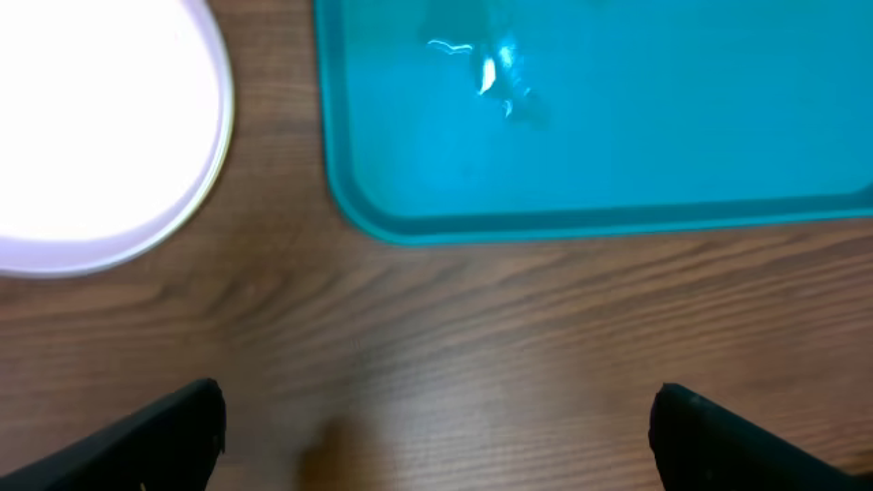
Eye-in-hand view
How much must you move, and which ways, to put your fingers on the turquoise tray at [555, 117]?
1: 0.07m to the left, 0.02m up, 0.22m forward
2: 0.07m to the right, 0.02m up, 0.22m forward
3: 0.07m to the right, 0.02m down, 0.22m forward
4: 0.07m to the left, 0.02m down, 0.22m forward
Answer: 2
